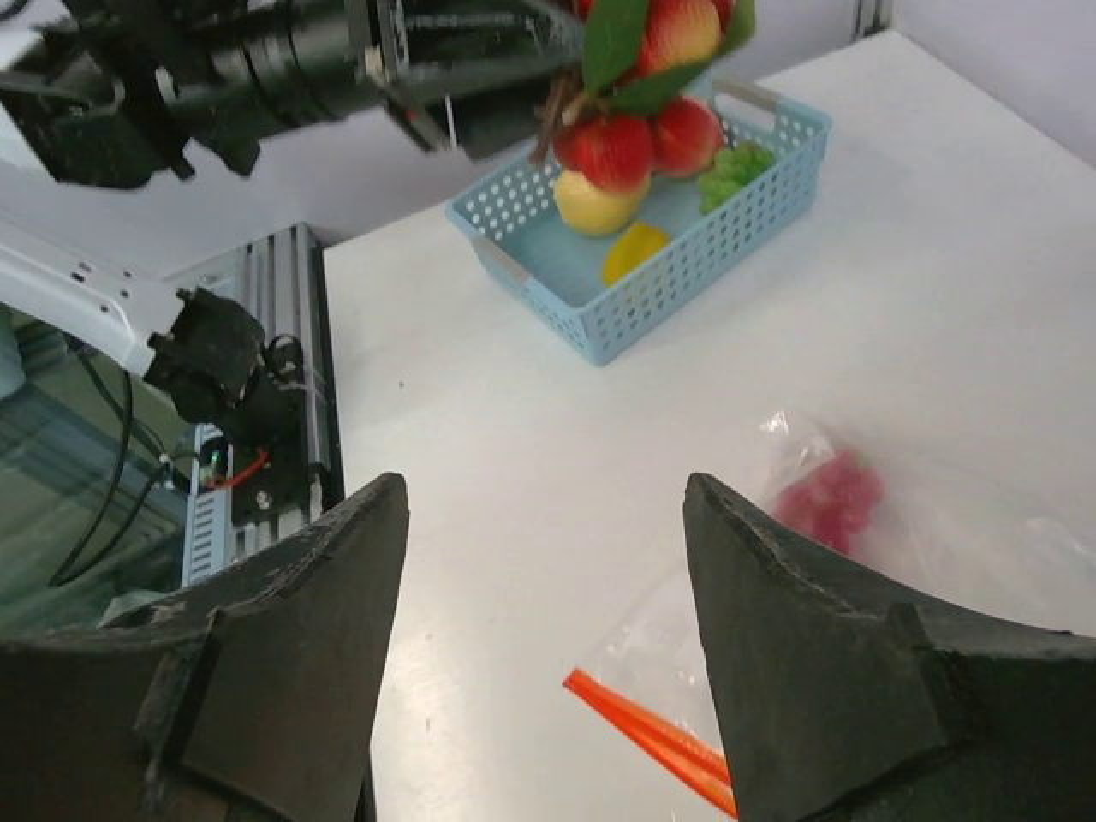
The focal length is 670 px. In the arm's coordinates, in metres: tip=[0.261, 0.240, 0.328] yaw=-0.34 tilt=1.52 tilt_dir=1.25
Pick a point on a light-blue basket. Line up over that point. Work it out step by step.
Light-blue basket: pixel (637, 291)
Where the gripper would land: (668, 704)
Offset right in the picture ≈ 0.002 m
Offset up in the picture ≈ 0.317 m
Picture right, in the arm's axes = (cos(yaw), sin(yaw)) = (cos(-0.34), sin(-0.34)) = (0.943, -0.333)
Picture up, in the arm's axes = (-sin(yaw), cos(yaw)) = (0.333, 0.943)
Move = offset right × picture right + offset up × picture up = 0.002 × (0.943, -0.333) + 0.317 × (0.333, 0.943) = (0.107, 0.298) m
Goal = tip + move = (0.261, 0.240) + (0.107, 0.298) = (0.368, 0.538) m
Length of the move = √(0.107² + 0.298²) = 0.317 m
Lined up before moving (within 0.02 m)? 0.317 ≥ 0.02, so no
